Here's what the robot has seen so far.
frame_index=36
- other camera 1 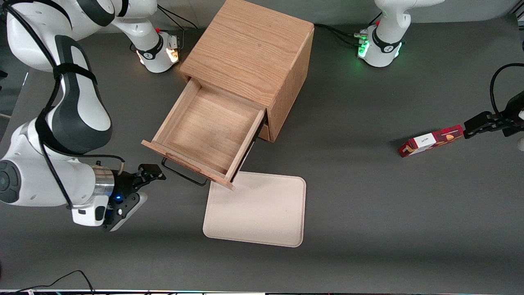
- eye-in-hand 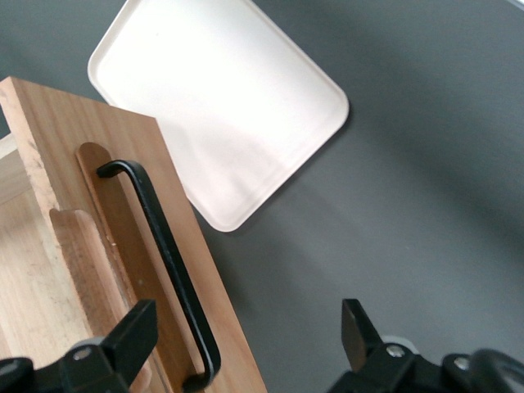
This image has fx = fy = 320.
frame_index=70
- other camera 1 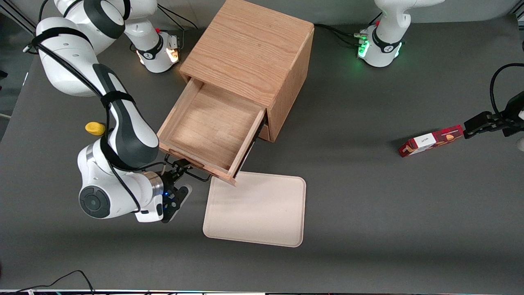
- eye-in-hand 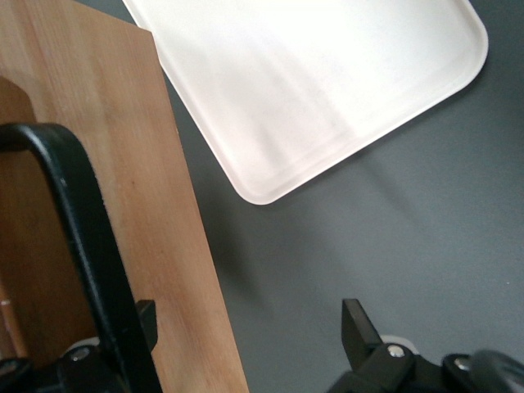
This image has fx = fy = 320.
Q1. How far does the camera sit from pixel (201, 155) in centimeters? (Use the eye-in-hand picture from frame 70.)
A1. 38.2 cm

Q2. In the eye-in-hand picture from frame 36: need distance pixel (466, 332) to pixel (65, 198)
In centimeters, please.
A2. 45.6 cm

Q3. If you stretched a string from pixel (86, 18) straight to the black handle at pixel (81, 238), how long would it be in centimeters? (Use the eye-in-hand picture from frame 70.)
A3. 12.1 cm

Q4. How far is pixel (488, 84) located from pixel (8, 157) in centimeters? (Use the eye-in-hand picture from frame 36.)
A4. 48.2 cm

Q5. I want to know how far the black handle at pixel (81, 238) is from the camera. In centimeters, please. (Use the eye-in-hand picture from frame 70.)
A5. 9.3 cm

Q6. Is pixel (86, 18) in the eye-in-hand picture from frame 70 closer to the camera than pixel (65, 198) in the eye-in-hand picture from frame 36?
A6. Yes

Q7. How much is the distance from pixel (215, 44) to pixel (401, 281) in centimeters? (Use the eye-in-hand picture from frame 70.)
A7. 31.8 cm

